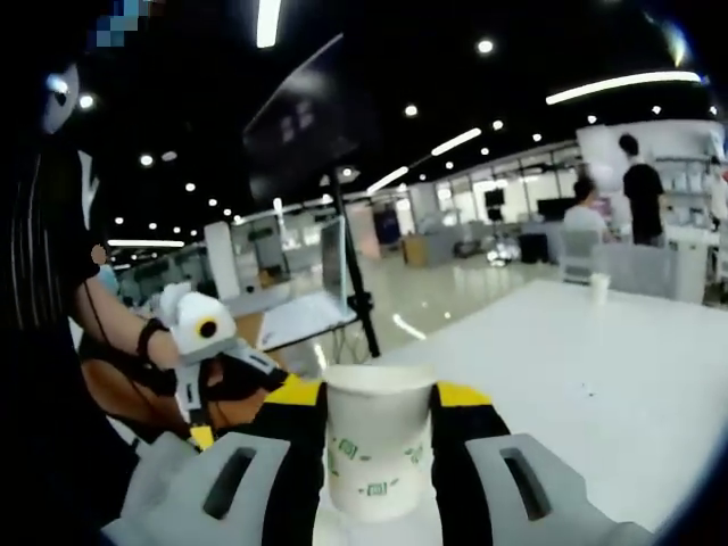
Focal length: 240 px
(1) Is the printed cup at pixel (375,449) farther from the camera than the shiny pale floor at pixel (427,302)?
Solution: No.
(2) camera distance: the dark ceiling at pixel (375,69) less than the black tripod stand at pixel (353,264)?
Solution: No.
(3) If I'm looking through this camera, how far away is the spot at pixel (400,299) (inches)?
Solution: 146.3 inches from the camera.
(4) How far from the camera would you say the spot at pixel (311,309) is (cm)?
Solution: I'd estimate 72.7 centimeters.
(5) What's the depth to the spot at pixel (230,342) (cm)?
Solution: Estimated at 23.6 centimeters.
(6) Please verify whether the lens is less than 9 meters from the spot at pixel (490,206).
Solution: Yes.
